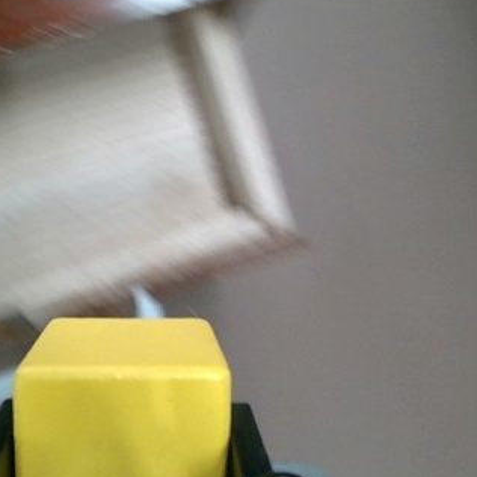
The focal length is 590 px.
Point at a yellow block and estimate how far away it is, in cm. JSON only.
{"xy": [121, 399], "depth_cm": 13.8}
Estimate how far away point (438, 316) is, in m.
0.51
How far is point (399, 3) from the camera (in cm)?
51.2
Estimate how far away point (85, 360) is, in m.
0.14
